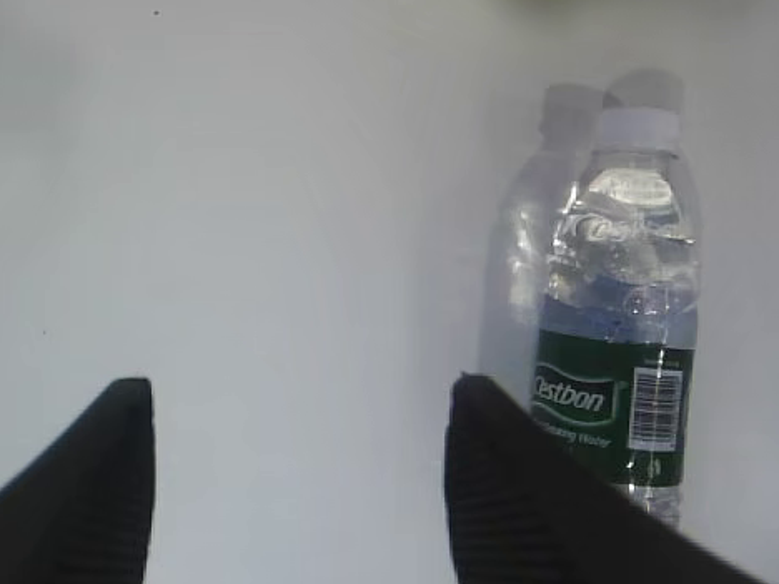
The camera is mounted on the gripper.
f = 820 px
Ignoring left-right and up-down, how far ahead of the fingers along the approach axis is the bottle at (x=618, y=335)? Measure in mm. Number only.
180
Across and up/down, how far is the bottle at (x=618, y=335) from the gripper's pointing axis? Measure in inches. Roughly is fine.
right: 5, then down: 3
